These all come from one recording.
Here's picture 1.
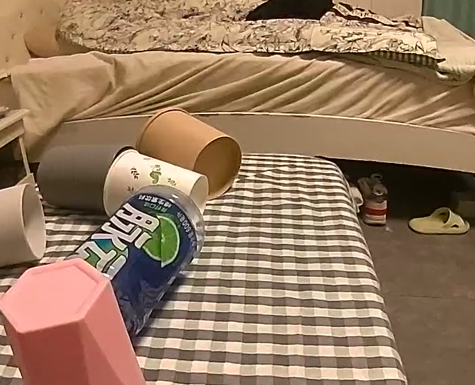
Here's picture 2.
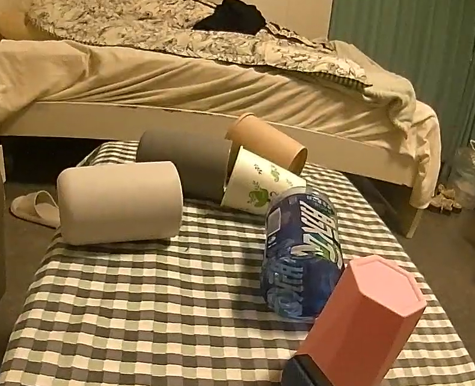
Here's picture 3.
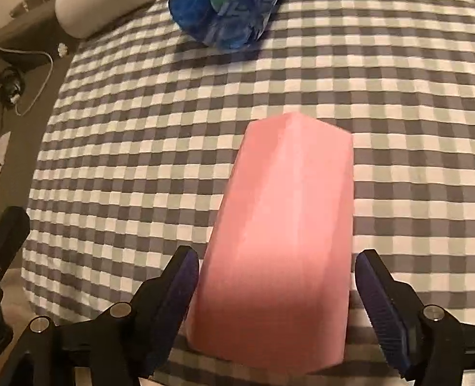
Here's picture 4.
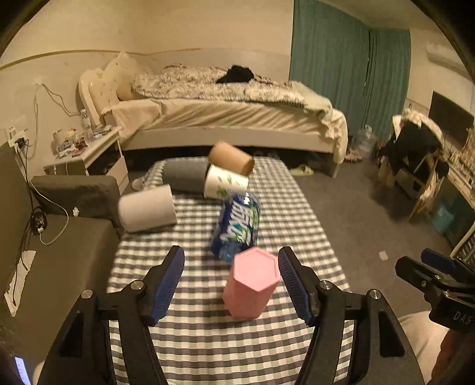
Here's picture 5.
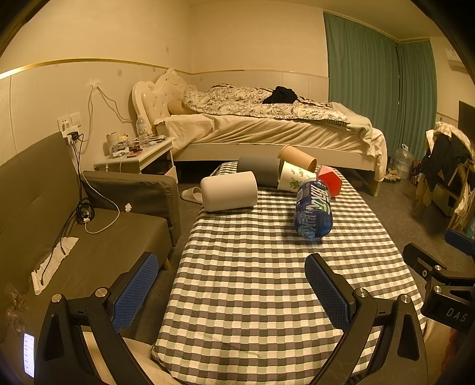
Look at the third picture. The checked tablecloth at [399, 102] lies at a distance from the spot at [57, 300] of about 28.0 centimetres.
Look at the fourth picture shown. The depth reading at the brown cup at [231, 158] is 40.1 centimetres.
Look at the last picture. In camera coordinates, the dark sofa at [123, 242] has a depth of 56.3 centimetres.
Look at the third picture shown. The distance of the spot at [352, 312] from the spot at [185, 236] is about 10.1 centimetres.
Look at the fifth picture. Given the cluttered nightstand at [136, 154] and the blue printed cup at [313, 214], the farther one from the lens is the cluttered nightstand.
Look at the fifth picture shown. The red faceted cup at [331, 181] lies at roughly 36.9 centimetres from the camera.
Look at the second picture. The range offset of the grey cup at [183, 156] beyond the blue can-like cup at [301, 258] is 14.0 centimetres.
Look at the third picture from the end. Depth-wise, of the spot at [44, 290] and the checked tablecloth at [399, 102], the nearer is the checked tablecloth at [399, 102].
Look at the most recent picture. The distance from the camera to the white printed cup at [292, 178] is 38.0 centimetres.
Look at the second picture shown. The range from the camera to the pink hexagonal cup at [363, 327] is 17.8 centimetres.
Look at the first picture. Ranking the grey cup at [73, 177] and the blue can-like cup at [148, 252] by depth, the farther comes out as the grey cup.
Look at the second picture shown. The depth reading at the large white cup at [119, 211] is 28.7 centimetres.
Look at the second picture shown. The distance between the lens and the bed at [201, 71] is 124.7 centimetres.
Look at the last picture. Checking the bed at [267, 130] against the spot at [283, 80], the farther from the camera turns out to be the spot at [283, 80].
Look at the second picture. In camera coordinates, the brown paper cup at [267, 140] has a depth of 44.9 centimetres.
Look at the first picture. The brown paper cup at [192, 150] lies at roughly 41.3 centimetres from the camera.
